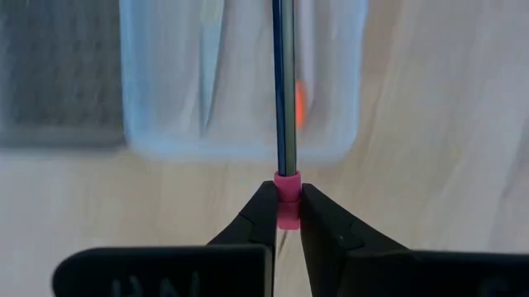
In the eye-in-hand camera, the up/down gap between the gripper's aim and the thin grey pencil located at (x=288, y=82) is 5 cm up.
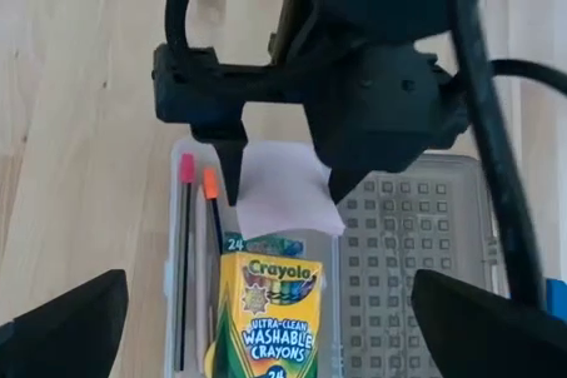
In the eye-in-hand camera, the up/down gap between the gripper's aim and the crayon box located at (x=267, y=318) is 10 cm down.
